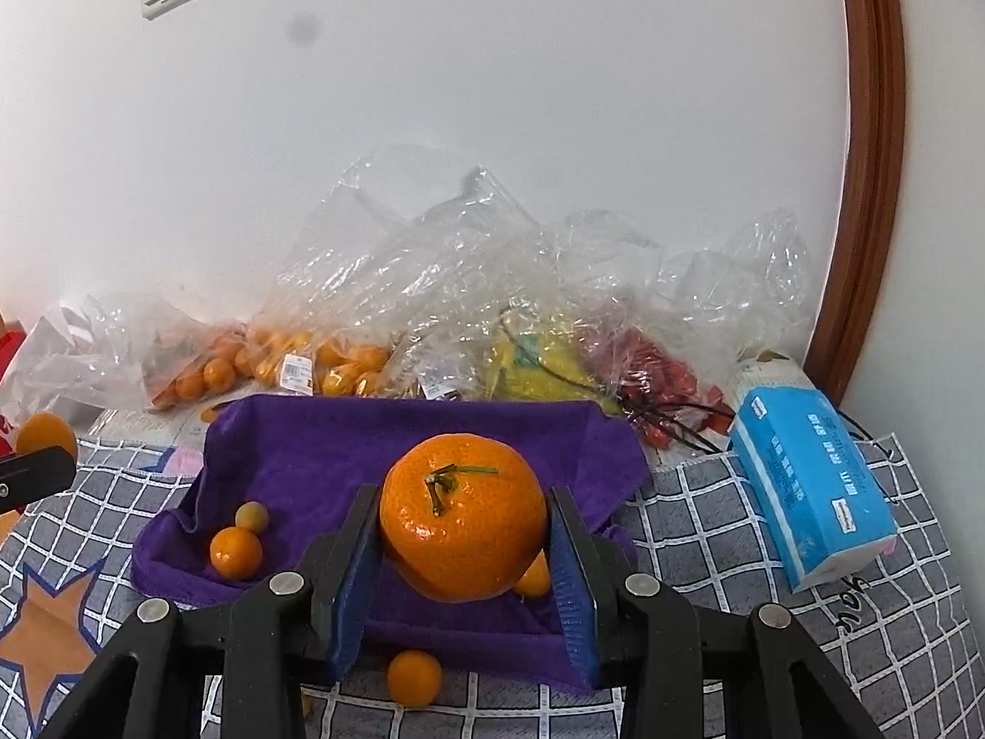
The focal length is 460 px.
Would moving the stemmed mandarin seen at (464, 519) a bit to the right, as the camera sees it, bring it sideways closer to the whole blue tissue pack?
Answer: Yes
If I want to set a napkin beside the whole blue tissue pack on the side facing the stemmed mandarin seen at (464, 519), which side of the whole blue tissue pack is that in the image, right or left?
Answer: Left
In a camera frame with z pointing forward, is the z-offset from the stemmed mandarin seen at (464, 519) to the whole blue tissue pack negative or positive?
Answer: Positive
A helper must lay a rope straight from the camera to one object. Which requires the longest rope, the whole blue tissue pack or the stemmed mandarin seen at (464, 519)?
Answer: The whole blue tissue pack
